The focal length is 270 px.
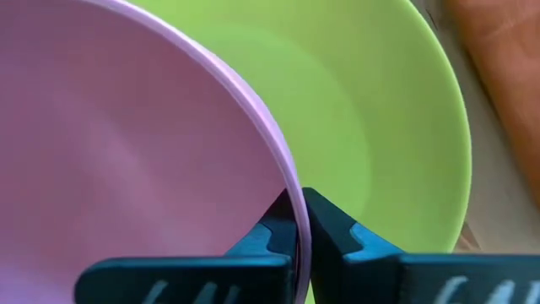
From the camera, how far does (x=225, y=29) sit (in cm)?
15.2

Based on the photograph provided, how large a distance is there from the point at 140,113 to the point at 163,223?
5.0cm

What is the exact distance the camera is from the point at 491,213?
0.144 metres

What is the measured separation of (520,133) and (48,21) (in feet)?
0.640

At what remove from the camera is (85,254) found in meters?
0.129

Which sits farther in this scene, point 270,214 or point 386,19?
point 386,19

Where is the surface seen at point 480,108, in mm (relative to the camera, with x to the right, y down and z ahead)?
(100, -21, 132)

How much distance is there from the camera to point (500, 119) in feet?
0.420

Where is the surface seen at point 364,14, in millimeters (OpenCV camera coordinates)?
(42, -64, 127)

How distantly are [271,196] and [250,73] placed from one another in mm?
80

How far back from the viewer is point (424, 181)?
0.450 feet

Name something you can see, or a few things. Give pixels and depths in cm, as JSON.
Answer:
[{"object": "plate", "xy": [380, 127], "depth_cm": 14.3}]

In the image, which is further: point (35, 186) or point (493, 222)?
point (493, 222)

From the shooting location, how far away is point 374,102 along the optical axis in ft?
0.461

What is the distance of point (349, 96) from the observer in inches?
5.69

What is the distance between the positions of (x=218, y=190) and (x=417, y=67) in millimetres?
104

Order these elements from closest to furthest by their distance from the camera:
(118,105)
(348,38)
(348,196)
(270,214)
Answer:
(270,214), (118,105), (348,38), (348,196)

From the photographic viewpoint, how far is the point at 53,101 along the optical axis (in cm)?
11.2
